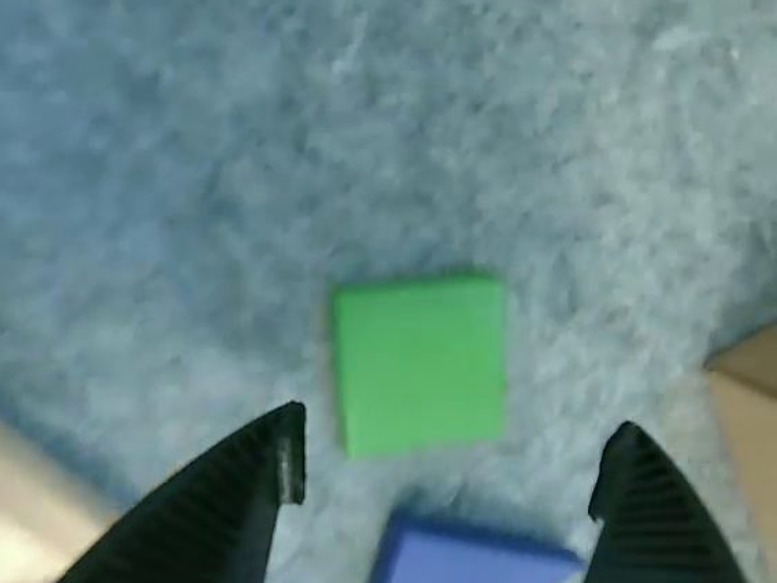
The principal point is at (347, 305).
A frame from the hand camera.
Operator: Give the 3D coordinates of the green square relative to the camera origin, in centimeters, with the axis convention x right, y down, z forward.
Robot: 1.5, 0.8, 12.9
